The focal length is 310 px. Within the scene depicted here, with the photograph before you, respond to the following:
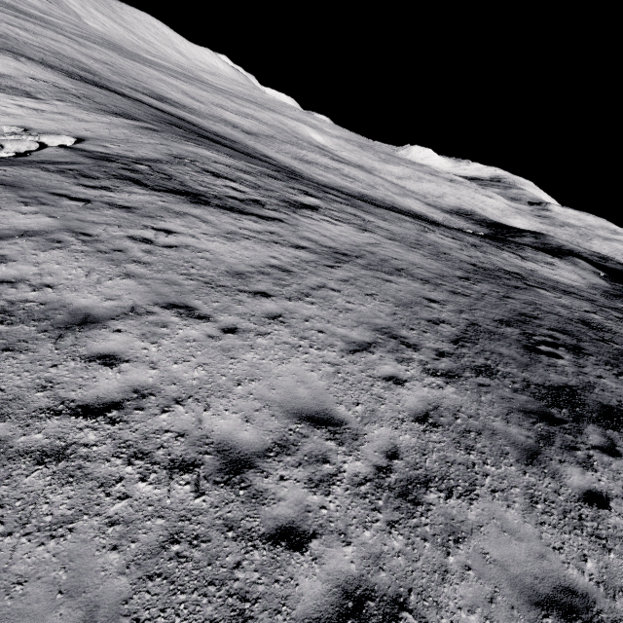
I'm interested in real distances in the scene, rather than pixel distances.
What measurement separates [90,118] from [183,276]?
21.8m

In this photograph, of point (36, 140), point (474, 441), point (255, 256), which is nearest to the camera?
point (474, 441)

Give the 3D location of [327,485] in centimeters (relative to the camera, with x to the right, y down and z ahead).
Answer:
(25, 266, 476)

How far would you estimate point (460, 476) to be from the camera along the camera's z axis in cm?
554

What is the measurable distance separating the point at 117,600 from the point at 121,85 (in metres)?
69.2

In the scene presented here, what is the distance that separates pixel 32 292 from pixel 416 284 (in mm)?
12238

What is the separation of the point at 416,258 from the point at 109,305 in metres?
14.6

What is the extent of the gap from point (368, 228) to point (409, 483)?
16.4 metres

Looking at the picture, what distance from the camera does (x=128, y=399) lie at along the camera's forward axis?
4926 mm

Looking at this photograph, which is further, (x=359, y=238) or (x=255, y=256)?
(x=359, y=238)

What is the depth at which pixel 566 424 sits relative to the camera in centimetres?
747

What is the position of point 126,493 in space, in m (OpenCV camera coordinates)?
(-2.34, 2.29, 3.93)

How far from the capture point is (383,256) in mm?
15234

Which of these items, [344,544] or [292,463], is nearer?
[344,544]

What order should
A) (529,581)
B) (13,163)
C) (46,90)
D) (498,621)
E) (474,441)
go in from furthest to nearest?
(46,90)
(13,163)
(474,441)
(529,581)
(498,621)

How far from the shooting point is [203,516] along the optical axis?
3967 mm

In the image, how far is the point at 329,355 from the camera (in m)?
7.26

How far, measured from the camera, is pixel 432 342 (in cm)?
932

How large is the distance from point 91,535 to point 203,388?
2379 mm

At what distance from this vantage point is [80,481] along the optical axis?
153 inches

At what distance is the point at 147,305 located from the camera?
682 cm

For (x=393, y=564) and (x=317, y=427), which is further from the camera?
(x=317, y=427)

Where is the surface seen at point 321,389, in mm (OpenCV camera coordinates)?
(207, 1588, 6312)
